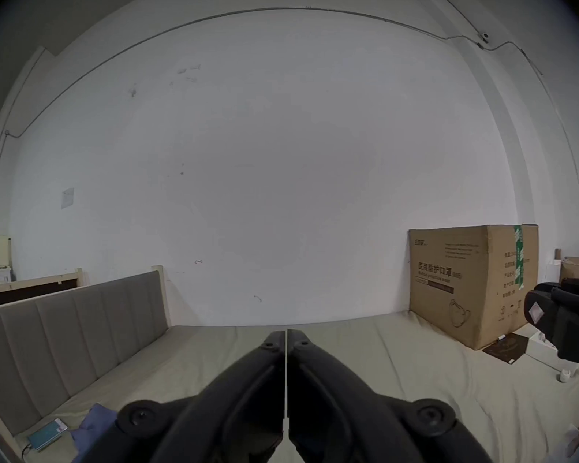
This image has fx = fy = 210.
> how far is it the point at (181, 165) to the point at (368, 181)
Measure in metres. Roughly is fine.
1.14 m.
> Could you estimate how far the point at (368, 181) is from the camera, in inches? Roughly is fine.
46 in.
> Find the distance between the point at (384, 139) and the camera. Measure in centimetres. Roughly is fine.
117 cm.
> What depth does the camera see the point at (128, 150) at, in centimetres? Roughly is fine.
116 cm.
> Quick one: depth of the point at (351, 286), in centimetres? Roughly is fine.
113 cm.
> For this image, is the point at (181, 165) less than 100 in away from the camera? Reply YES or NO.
YES.
